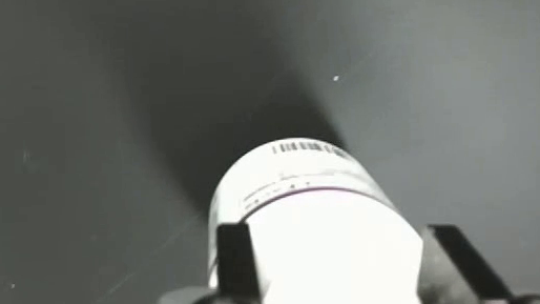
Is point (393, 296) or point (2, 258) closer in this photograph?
point (393, 296)

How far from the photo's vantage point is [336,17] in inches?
10.34

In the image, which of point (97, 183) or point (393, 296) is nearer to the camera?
point (393, 296)

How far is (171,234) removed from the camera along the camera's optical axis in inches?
11.10

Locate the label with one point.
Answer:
(299, 167)

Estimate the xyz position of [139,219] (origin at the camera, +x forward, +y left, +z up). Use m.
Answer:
(0.280, 0.048, -0.025)

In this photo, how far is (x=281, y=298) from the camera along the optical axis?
0.167m

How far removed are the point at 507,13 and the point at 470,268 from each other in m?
0.142

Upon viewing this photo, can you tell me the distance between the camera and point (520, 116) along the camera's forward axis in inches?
10.85

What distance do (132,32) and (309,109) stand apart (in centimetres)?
6.6

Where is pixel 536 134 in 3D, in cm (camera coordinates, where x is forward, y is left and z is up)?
(27.8, -9.2, 0.6)

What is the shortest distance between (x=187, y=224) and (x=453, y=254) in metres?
0.144

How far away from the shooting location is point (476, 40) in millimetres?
267

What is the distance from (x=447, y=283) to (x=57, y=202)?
6.53 inches

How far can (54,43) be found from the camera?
26.0 cm

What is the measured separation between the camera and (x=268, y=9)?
0.855ft

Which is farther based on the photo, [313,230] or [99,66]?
[99,66]

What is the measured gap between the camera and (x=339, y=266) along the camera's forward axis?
17.1 centimetres
